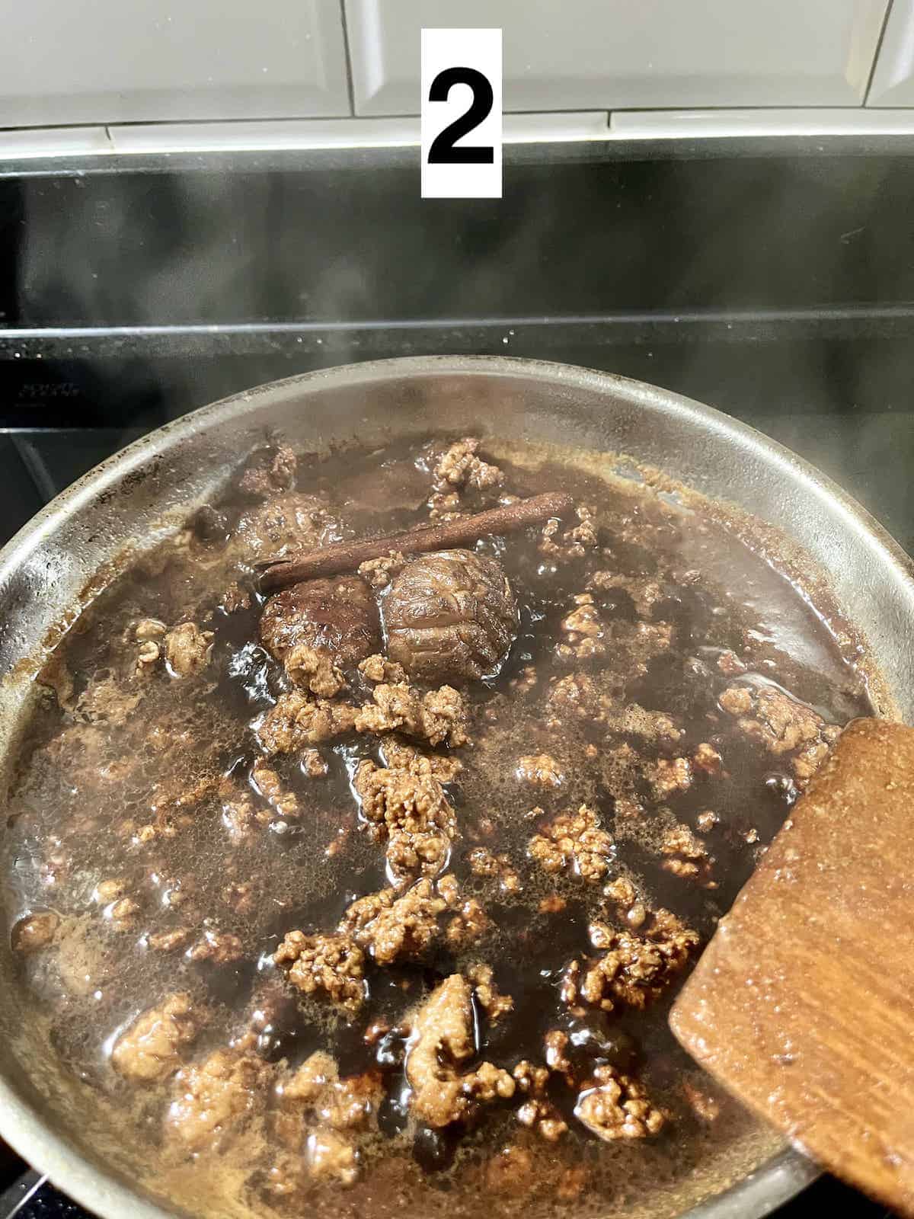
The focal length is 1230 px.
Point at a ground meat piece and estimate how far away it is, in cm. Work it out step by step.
Position in the image: (448, 1057)
Edges: (442, 981), (454, 1121)
Apparent size = sqrt((454 - 442)^2 + (1121 - 981)^2) = 141 px
Real size ≈ 2.7 cm
Distance = focal length * real size / apparent size = 1230 * 2.7 / 141 = 23.6 cm
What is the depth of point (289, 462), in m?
0.344
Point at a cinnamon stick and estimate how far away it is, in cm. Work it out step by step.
Position in the image: (411, 540)
Edges: (260, 579), (572, 501)
Apparent size = sqrt((572 - 260)^2 + (579 - 501)^2) = 322 px
Real size ≈ 8.4 cm
Distance = focal length * real size / apparent size = 1230 * 8.4 / 322 = 32.1 cm
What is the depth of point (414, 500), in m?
0.342
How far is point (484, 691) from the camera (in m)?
0.291
